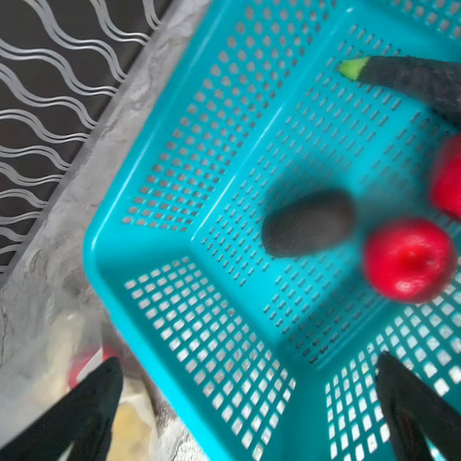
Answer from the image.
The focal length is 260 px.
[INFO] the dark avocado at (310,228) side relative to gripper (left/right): right
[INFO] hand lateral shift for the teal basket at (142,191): 8.8cm left
